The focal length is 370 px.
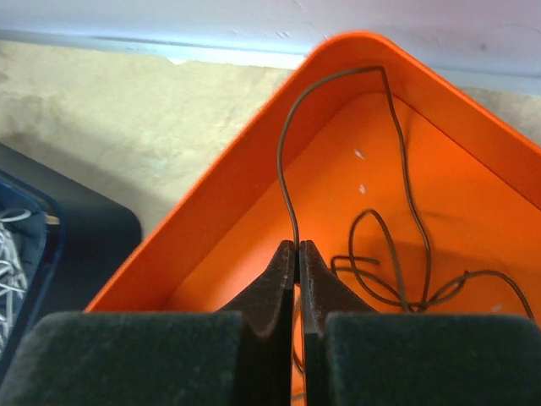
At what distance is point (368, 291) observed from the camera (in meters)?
0.169

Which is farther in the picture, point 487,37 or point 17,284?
point 17,284

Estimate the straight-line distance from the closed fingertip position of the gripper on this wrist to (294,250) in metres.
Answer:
0.020

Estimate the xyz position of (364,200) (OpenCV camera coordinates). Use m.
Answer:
(0.046, -0.001, 0.176)

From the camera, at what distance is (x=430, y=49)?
0.171m

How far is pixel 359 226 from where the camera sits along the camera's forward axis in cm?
17.6

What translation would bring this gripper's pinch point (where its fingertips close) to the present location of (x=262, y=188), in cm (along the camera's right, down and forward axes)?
(-1.5, -2.5, 4.2)

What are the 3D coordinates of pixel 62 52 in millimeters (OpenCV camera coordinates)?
(-152, -111, 282)

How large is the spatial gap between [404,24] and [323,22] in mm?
38

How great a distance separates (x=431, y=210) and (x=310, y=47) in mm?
107

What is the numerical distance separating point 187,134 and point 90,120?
82 mm

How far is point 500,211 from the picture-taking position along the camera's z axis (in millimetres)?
152

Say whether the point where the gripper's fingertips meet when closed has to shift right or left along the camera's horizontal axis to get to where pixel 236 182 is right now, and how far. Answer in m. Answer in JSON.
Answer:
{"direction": "left", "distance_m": 0.026}

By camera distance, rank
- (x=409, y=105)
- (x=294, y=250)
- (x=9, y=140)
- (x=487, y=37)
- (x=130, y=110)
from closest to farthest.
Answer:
(x=294, y=250)
(x=487, y=37)
(x=409, y=105)
(x=130, y=110)
(x=9, y=140)

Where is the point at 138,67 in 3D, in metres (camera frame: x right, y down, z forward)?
(-0.087, -0.089, 0.250)

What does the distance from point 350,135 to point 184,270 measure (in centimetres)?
11.2

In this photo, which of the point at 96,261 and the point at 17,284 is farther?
the point at 17,284

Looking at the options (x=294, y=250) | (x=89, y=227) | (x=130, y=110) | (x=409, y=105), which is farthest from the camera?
(x=130, y=110)

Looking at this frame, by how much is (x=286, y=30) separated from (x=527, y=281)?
165 mm

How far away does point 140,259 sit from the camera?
0.521ft

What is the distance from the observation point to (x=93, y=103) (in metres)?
0.262

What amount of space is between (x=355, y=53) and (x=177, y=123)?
0.128m

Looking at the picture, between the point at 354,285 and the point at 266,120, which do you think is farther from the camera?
the point at 354,285

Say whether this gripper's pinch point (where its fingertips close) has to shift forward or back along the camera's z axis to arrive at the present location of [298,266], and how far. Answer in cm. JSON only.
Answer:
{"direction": "back", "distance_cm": 3.6}

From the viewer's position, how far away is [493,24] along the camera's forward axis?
14.0 cm

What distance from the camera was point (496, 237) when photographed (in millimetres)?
151

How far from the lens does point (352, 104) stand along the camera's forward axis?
18.3cm
